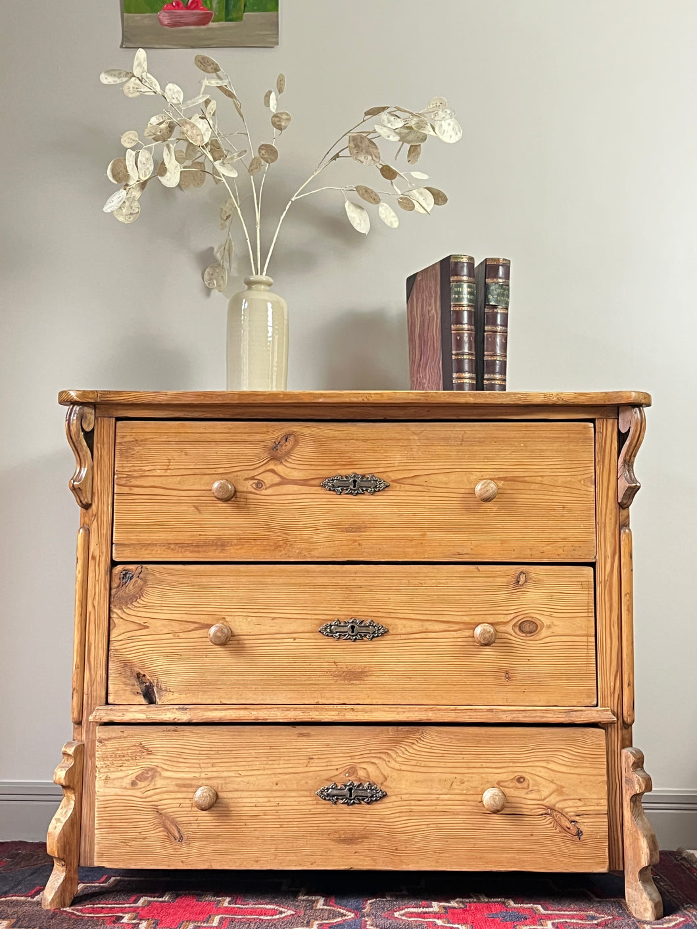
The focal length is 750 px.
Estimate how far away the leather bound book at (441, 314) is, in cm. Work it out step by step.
Opposite edges: (447, 255), (447, 390)
Actual size: about 24.6 cm
Size in pixels = 390 - 255 = 135 px
Distance = focal length * actual size / size in pixels = 750 * 24.6 / 135 = 136.7 cm
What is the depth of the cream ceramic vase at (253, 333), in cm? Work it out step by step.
Opposite edges: (257, 275), (257, 391)
Actual size: about 22.1 cm
Size in pixels = 391 - 275 = 116 px
Distance = focal length * actual size / size in pixels = 750 * 22.1 / 116 = 142.9 cm
